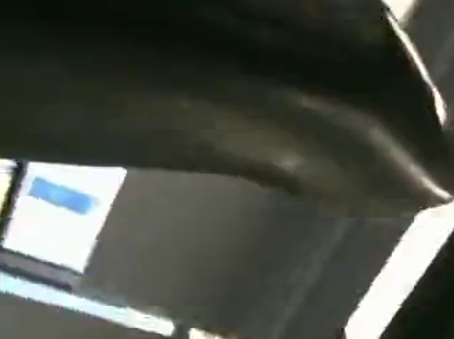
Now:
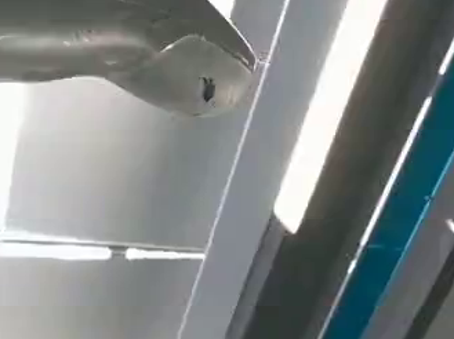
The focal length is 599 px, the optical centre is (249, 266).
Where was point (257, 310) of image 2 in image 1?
out of view
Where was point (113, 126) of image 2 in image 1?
[208, 211]
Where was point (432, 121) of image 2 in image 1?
out of view
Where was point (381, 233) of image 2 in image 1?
out of view
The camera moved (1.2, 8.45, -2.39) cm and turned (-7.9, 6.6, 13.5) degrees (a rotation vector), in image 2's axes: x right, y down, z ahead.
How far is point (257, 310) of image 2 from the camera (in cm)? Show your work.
Same point in image 1: out of view, so can't triangulate
Depth by eye: about 273.0 cm
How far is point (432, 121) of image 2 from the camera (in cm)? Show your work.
Same point in image 1: out of view, so can't triangulate
Depth by eye: about 183.2 cm
